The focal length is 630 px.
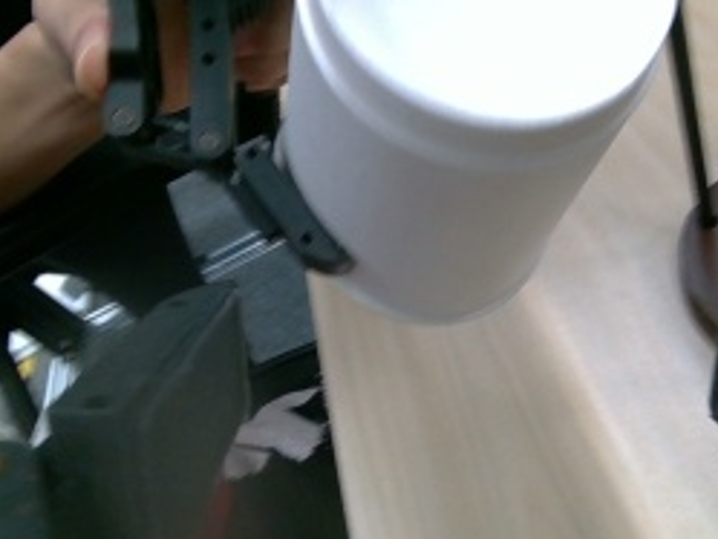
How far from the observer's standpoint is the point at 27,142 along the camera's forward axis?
1.201 ft

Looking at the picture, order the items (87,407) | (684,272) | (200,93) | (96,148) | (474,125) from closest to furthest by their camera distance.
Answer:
(87,407) → (474,125) → (200,93) → (684,272) → (96,148)

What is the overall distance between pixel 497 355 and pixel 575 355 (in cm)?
3.4

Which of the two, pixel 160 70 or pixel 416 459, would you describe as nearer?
pixel 160 70

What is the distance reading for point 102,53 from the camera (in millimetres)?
175

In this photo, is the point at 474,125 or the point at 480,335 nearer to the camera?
the point at 474,125

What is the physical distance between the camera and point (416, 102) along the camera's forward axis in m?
0.102

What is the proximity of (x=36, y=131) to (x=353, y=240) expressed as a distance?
10.87 inches

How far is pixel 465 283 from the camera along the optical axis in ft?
0.526

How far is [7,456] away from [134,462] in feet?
0.039

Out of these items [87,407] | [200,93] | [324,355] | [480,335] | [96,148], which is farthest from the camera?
[96,148]

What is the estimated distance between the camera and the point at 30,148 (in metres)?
0.370

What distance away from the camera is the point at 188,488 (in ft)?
0.258

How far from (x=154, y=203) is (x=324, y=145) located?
331mm

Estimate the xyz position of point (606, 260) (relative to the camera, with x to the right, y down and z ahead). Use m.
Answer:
(0.111, -0.004, 0.270)

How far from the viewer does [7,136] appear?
1.199 feet

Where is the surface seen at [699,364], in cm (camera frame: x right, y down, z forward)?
(12.9, 3.6, 22.5)

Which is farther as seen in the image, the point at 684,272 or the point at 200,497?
the point at 684,272

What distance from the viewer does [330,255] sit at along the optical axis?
0.163 m

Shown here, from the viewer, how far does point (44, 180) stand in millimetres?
406

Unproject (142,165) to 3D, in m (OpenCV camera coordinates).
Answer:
(-0.132, -0.064, 0.402)

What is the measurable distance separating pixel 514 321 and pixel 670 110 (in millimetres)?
141

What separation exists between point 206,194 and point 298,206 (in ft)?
5.355
